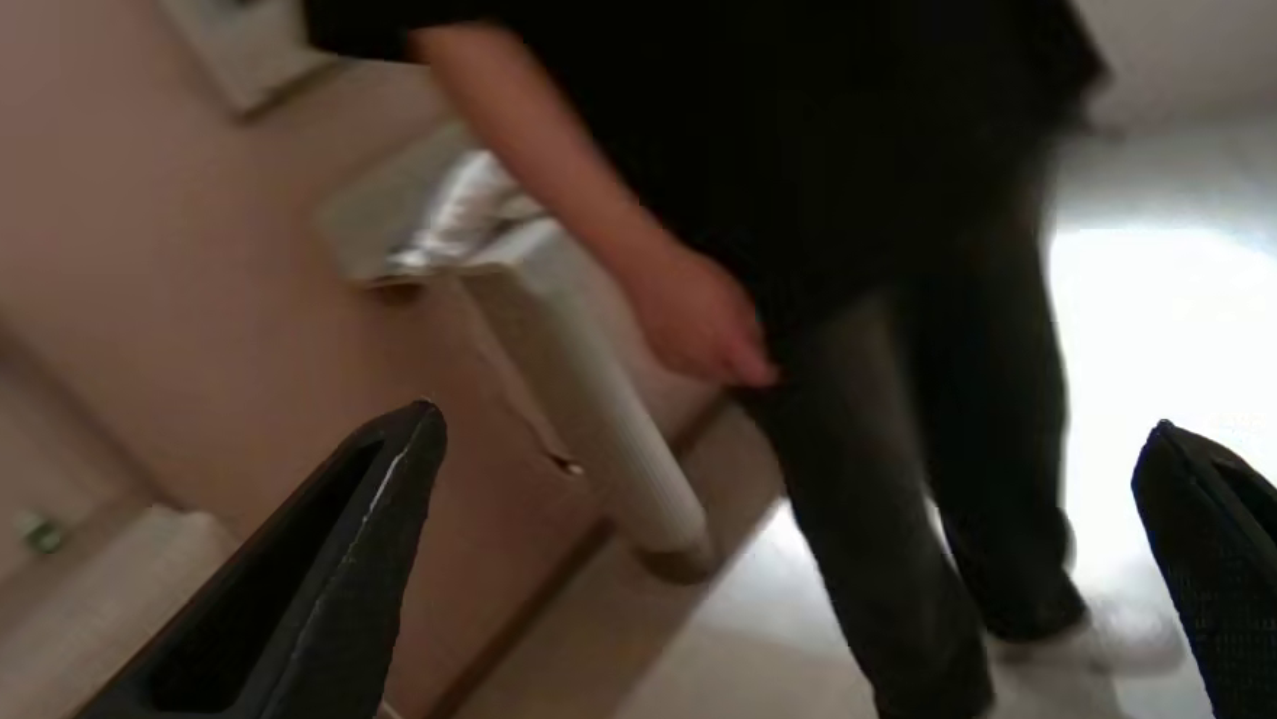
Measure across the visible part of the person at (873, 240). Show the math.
Physical size ≈ 46.3 cm
Endpoints: (695, 379), (1103, 63)
Apparent size = √((1103 − 695)² + (379 − 63)²) = 516 px
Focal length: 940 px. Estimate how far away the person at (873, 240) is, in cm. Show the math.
Distance from the camera = focal length × physical size / apparent size = 940 × 46.3 / 516 = 84.3 cm
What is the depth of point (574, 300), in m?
1.54
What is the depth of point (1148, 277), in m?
2.02
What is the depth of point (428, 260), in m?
1.53
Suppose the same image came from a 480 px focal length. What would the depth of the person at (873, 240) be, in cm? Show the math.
Distance from the camera = focal length × physical size / apparent size = 480 × 46.3 / 516 = 43.1 cm
